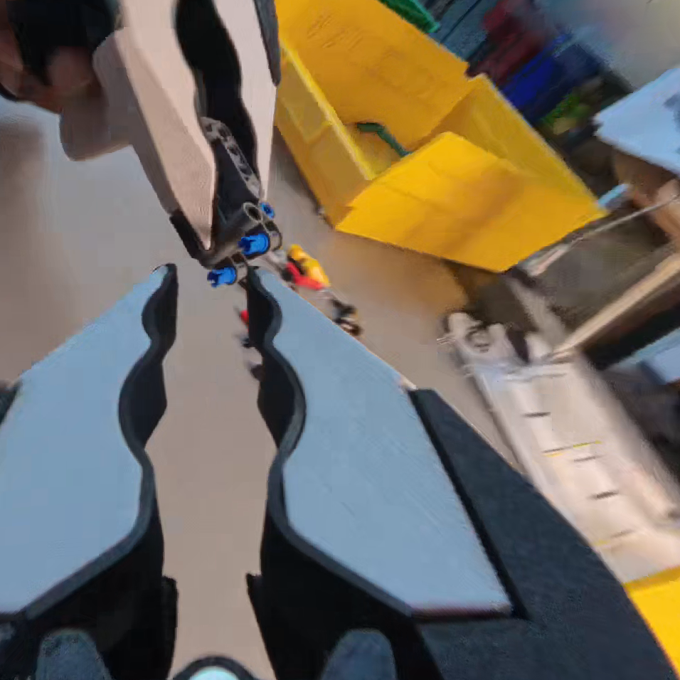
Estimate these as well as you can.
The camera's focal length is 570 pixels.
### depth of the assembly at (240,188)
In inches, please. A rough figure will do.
About 7 in from the camera.

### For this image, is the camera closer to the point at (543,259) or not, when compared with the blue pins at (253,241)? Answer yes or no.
No

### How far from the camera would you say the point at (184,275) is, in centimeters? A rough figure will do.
The camera is 28 cm from the point at (184,275).

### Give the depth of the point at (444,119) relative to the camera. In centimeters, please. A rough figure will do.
Depth: 68 cm.

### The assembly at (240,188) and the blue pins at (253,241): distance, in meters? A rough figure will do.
approx 0.02 m

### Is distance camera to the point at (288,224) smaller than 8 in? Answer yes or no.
No

